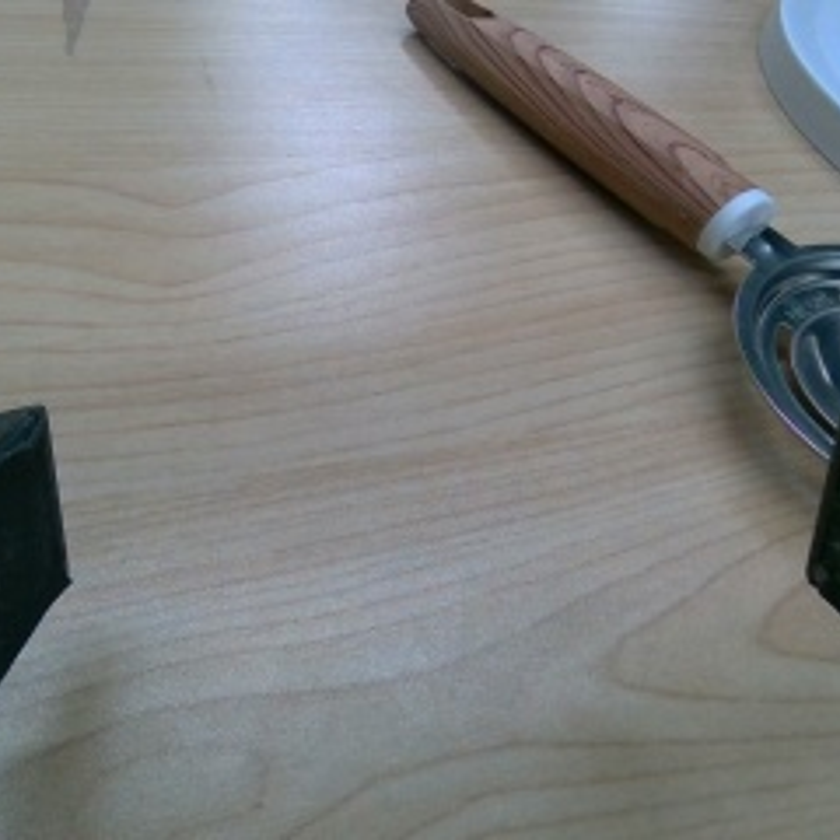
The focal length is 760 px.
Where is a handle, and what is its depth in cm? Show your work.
Pixel: (649, 162)
Edge pixels: (560, 153), (610, 82)
Span in pixels = sqrt((610 - 560)**2 + (153 - 82)**2) = 87 px
Physical span ~ 2.0 cm
Depth = focal length * physical span / span in pixels = 760 * 2.0 / 87 = 17.5 cm
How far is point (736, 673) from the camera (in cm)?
11.8
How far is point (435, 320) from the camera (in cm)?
15.6
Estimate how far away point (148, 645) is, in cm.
11.0
